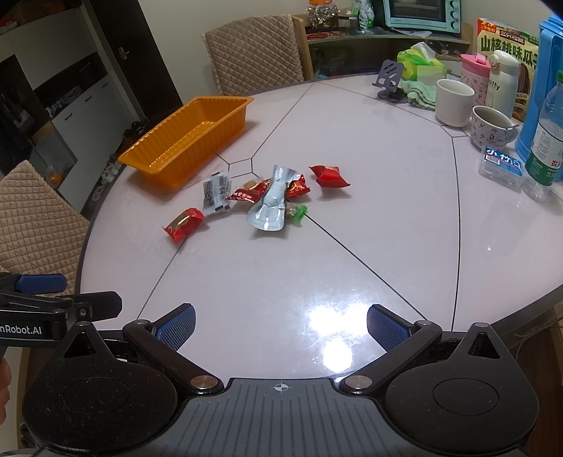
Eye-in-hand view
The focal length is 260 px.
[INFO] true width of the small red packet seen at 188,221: 33mm
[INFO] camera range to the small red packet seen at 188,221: 373mm
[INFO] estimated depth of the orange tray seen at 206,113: 605mm
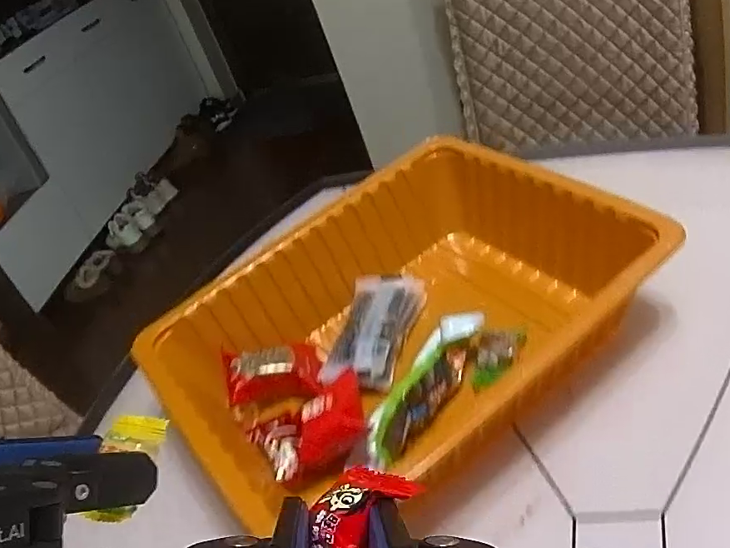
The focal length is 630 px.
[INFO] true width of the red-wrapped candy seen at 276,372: 32mm
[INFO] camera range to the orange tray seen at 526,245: 404mm
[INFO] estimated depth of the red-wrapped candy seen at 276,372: 374mm
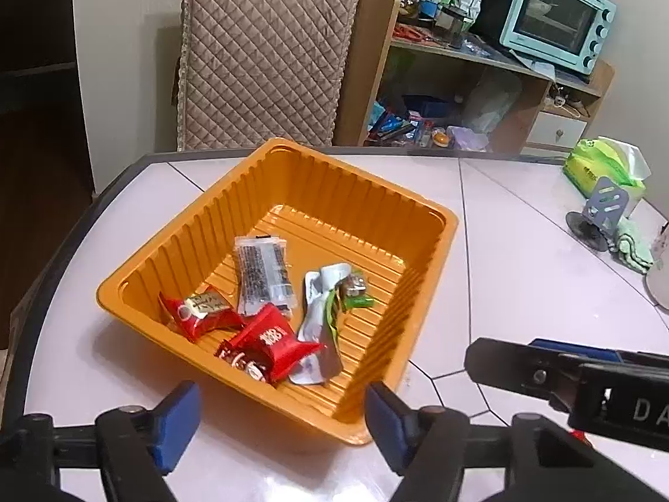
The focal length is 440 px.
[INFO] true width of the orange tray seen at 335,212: 214mm
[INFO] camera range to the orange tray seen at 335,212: 461mm
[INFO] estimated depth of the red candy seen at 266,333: 331mm
